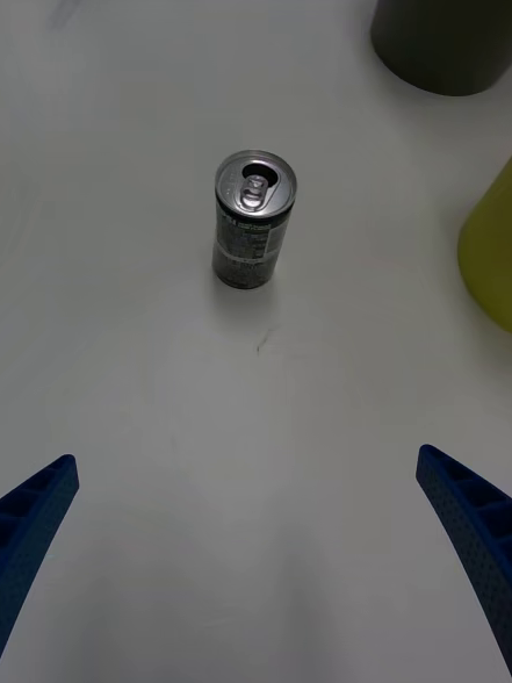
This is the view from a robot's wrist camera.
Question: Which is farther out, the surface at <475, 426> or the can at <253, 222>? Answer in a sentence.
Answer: For the surface at <475, 426> versus the can at <253, 222>, the deeper object is the surface at <475, 426>.

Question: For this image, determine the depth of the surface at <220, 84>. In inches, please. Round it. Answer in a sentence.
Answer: In camera coordinates, the surface at <220, 84> has a depth of 17 in.

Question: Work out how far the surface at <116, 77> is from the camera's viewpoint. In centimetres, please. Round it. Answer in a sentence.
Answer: Along the camera's viewing axis, the surface at <116, 77> is 42 cm out.

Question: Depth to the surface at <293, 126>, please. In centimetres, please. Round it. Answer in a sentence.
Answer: In this image, the depth of the surface at <293, 126> is roughly 43 cm.

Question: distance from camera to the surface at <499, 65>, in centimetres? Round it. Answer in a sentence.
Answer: Relative to the camera, the surface at <499, 65> sits at a depth of 45 cm.

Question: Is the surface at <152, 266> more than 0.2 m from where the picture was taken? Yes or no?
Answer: Yes

